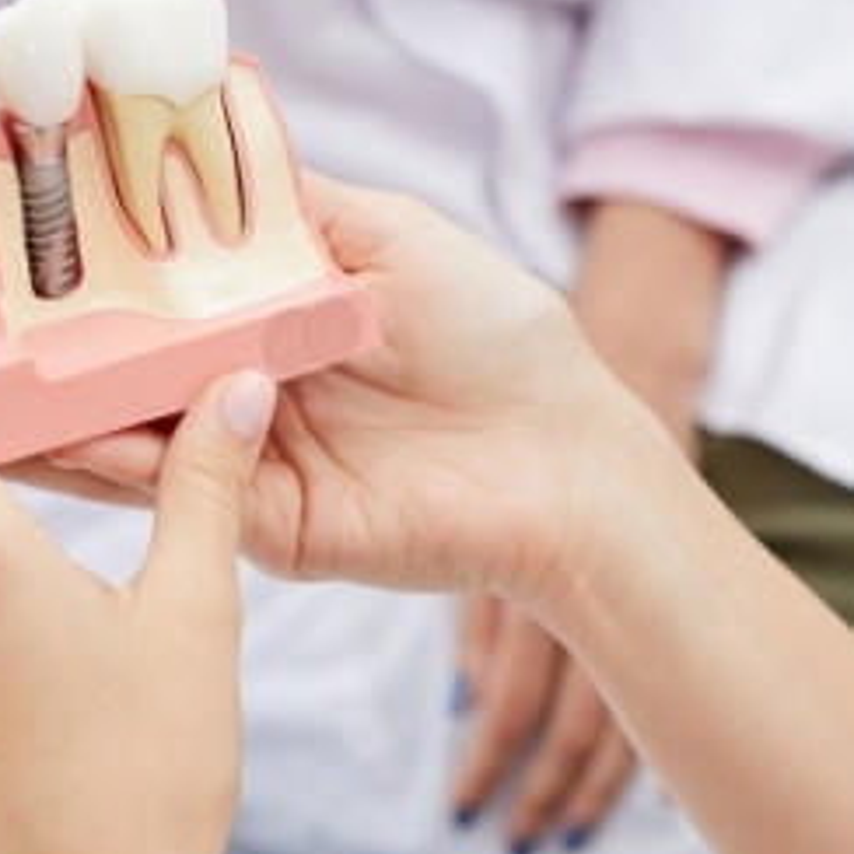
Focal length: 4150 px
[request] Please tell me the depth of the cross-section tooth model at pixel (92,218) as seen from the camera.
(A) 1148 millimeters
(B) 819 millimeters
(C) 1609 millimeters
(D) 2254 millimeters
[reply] (B)
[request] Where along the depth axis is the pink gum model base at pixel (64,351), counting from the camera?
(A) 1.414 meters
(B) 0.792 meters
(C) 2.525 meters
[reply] (B)
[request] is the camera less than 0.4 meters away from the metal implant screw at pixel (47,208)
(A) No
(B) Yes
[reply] (A)
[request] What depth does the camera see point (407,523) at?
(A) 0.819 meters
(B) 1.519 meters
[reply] (A)
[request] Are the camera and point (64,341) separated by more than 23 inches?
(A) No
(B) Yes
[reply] (B)
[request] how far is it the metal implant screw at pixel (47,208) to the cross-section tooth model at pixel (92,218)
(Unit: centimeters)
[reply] 1.6 centimeters
